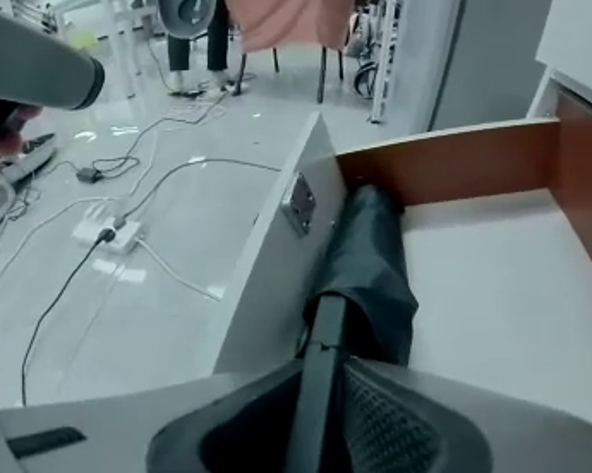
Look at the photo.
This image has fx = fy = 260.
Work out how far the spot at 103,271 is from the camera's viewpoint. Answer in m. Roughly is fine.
Roughly 0.57 m.
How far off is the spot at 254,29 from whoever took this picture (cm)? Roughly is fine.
Roughly 111 cm.
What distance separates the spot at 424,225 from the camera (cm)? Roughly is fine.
Roughly 30 cm.
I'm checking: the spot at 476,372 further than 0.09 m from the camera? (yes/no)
Yes.
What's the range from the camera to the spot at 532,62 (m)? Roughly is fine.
Roughly 0.37 m.
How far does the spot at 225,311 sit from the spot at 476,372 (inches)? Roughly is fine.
Roughly 8 in.
